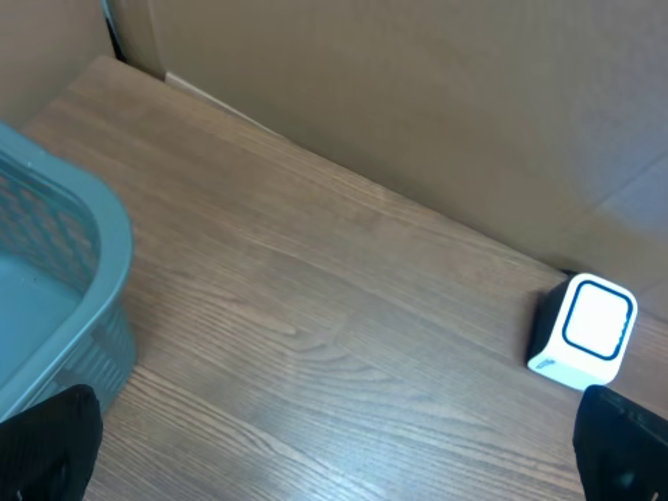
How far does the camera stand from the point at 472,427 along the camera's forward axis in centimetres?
54.0

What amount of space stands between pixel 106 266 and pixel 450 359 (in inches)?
17.14

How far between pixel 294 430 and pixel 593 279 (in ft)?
1.323

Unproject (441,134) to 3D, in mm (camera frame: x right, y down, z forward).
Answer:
(135, -146, 570)

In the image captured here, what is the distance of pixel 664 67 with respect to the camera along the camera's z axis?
398 millimetres

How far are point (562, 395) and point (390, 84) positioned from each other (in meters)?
0.449

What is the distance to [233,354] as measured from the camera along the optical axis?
53.0 cm

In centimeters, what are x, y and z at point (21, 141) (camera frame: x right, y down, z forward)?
(-20.7, -7.2, 29.5)

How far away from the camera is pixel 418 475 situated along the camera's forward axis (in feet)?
1.662

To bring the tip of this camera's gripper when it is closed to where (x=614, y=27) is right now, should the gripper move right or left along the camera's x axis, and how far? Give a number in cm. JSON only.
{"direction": "right", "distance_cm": 24.5}

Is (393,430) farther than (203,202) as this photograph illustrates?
No

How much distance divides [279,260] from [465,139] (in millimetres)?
281

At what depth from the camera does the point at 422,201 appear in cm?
68.0

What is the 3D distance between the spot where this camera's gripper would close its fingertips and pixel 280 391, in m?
0.449

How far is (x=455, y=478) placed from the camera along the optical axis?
51.2 centimetres

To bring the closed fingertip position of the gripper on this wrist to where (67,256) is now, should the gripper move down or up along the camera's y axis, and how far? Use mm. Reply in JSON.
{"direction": "up", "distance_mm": 28}

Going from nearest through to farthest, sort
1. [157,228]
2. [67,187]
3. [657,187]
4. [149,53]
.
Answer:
[67,187], [657,187], [157,228], [149,53]

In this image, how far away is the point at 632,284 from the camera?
628mm

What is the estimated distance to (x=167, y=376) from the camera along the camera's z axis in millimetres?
507

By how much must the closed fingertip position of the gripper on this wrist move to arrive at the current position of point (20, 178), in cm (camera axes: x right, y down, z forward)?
(-21.2, -8.3, 20.9)

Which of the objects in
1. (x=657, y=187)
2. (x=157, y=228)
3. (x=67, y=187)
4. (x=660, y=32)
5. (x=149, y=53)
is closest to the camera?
(x=67, y=187)

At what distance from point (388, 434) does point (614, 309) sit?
313mm

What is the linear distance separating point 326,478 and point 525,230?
41.8 cm

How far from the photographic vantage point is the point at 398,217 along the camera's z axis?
655mm

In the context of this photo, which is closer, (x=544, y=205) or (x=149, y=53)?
(x=544, y=205)

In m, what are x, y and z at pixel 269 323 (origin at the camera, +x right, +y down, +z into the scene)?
(-0.079, 0.089, 0.553)
